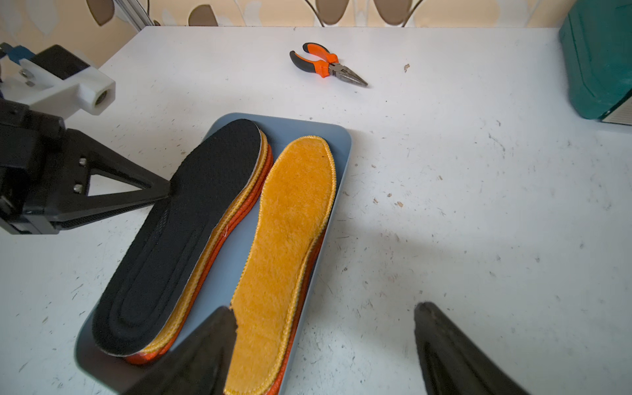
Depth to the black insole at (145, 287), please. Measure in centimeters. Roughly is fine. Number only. 21
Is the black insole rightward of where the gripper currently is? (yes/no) no
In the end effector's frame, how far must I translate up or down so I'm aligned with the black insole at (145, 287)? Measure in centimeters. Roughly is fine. 8 down
